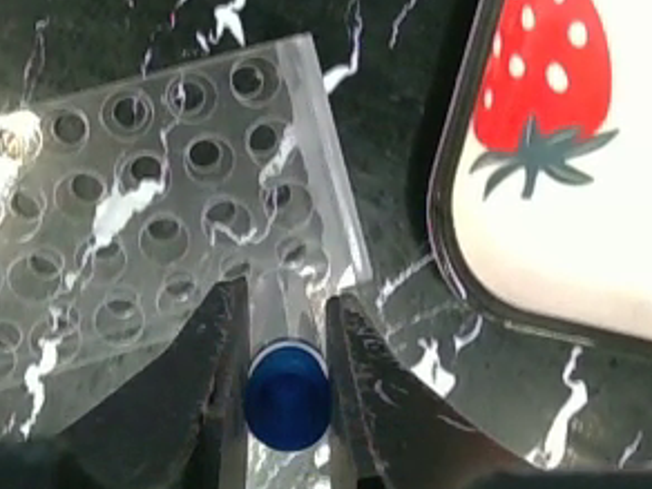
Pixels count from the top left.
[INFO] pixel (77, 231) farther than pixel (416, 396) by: 17.6 cm
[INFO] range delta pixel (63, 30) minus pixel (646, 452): -6.8 cm
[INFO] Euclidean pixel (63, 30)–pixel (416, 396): 20.7 cm
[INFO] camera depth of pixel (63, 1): 26.4 cm
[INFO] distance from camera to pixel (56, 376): 28.3 cm
